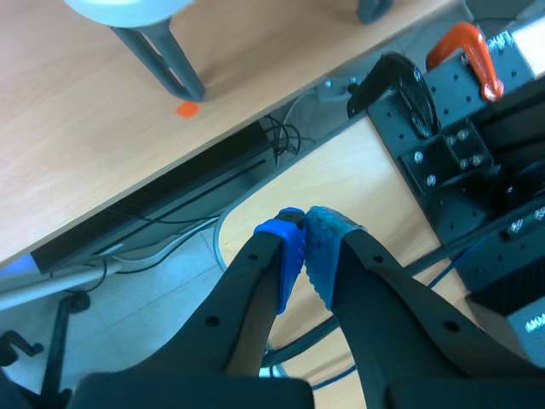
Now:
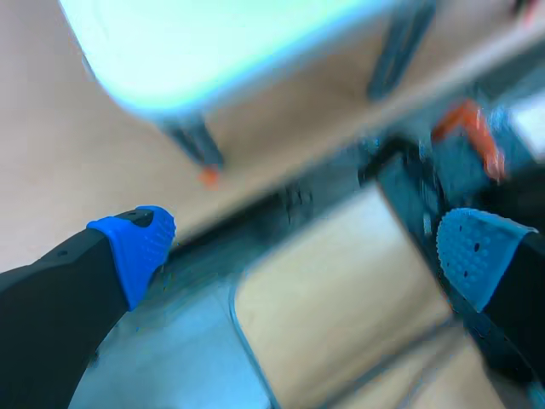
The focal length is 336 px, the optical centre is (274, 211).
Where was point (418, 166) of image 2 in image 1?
[412, 92]
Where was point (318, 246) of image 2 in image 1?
[306, 178]
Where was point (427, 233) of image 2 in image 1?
[418, 164]
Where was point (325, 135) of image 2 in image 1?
[313, 58]
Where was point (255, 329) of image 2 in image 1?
hidden
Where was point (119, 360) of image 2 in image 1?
[114, 305]
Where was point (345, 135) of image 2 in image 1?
[334, 58]
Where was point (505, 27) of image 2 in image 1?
out of view
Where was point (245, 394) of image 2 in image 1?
hidden
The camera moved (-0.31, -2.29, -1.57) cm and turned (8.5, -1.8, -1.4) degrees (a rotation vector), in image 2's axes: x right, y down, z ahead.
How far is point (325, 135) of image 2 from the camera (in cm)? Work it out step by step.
Same point in image 1: (313, 58)
Lens distortion: small
Corrected for the turn = (313, 58) rotated by (-8.5, 1.8, 1.4) degrees = (324, 115)
Disparity in y = 115 − 135 = -20 px
Pixels from centre = 115 − 211 = -96 px
Depth = (focal length × move down − pixels from centre × move ahead) / disparity = (336 × (-2.29) − (-96) × (-1.57)) / (-20) = (-769.44 − 150.72) / (-20) = -920.16 / (-20) = 46.0 cm
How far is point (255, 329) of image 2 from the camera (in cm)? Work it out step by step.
Same point in image 1: hidden, so can't triangulate
Depth by eye ≈ 40.9 cm
